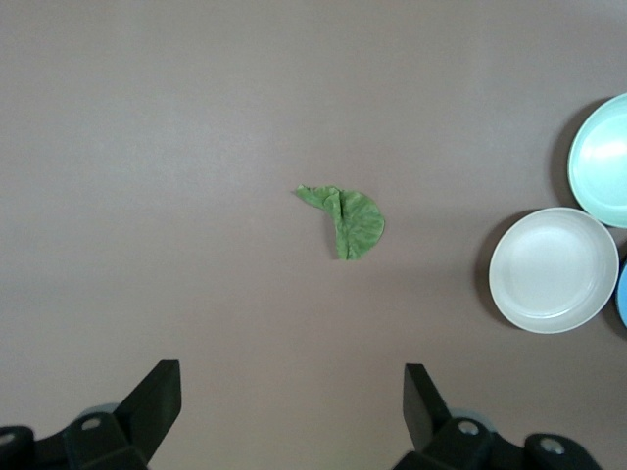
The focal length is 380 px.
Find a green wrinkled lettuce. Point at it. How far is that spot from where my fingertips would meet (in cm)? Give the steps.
Where the fingertips would meet: at (292, 382), depth ≈ 16.4 cm
Green wrinkled lettuce: at (358, 219), depth ≈ 58.7 cm
Ahead = object depth - fingertip depth = 58.7 - 16.4 = 42.3 cm
Right of the fingertips ≈ 7.4 cm
Down from the fingertips ≈ -9.2 cm
Distance = √(ahead² + right² + down²) = √(42.3² + 7.4² + (-9.2)²) = 43.9 cm
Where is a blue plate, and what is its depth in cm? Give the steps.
Position in the image: (598, 159)
Edge pixels: (597, 109), (597, 219)
Span in pixels = 219 - 109 = 110 px
True span ≈ 16.2 cm
Depth = focal length × true span / span in pixels = 380 × 16.2 / 110 = 56.0 cm
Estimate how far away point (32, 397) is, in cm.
65.1
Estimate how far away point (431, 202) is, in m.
0.591
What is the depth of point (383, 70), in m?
0.563
